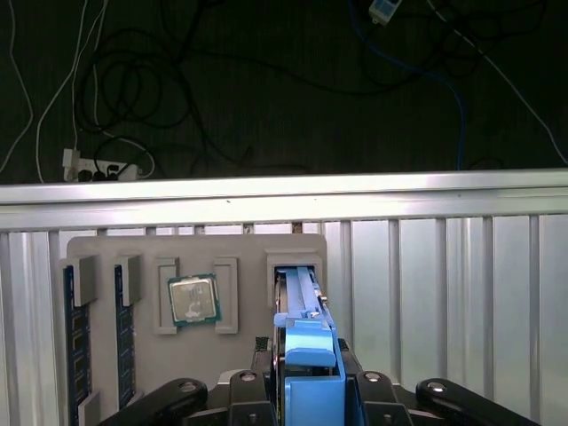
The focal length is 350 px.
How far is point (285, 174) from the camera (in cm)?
113.2
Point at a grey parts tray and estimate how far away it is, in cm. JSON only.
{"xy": [200, 351], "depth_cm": 28.1}
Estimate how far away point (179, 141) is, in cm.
112.2
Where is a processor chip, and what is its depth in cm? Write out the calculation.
Location: (193, 301)
Edge pixels: (190, 276), (197, 323)
Size in pixels = √((197 − 190)² + (323 − 276)²) = 48 px
Actual size ≈ 3.6 cm
Depth = focal length × actual size ÷ size in pixels = 350 × 3.6 ÷ 48 = 26.2 cm
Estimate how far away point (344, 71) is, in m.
1.13
